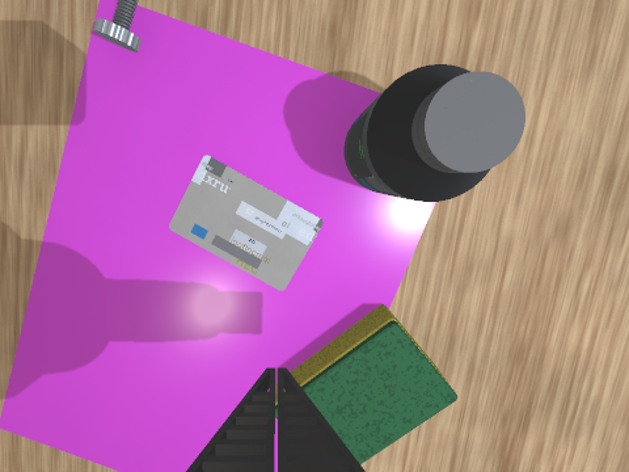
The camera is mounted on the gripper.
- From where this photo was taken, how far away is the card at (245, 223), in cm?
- 22.4 cm
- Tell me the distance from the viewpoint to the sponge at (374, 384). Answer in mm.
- 211 mm
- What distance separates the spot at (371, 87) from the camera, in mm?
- 216 mm
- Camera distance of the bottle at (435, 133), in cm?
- 11.5 cm
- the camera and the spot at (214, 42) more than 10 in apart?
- no
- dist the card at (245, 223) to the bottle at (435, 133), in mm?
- 138 mm
